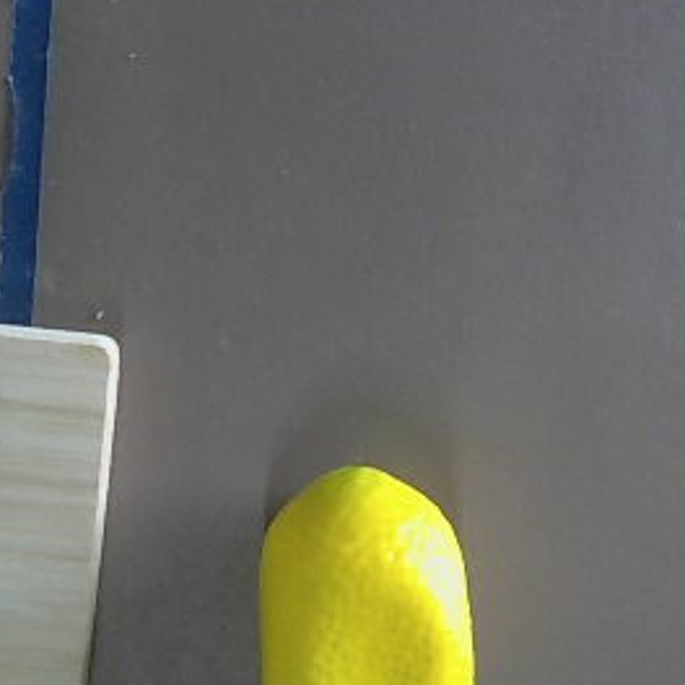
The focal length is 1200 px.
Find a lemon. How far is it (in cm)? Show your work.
Pixel: (364, 613)
Edge pixels: (263, 648), (471, 642)
Apparent size = sqrt((471 - 263)^2 + (648 - 642)^2) = 208 px
Real size: about 5.1 cm
Distance = focal length * real size / apparent size = 1200 * 5.1 / 208 = 29.4 cm
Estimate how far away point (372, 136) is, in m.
0.322
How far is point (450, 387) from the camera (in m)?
0.326
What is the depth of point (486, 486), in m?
0.327
